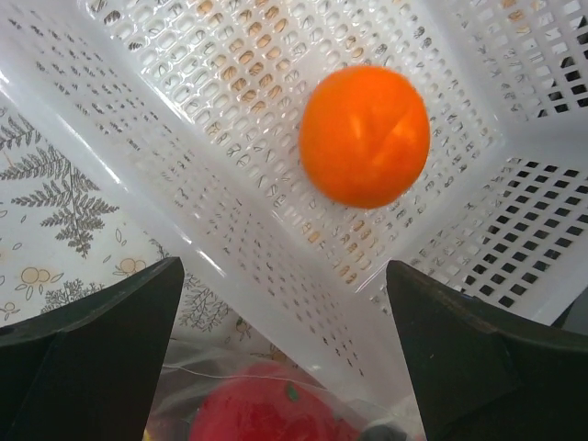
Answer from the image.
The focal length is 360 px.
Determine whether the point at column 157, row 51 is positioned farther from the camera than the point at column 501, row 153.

no

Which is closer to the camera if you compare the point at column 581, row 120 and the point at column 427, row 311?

the point at column 427, row 311

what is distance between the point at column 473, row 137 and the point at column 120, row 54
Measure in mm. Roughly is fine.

265 mm

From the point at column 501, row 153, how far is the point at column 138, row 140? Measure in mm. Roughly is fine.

277 mm

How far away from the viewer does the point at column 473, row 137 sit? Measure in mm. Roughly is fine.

289 mm

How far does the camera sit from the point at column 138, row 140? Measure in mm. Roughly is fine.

166 mm

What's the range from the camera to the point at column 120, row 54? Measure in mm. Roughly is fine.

219 mm

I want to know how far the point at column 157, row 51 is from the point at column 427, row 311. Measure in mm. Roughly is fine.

215 mm

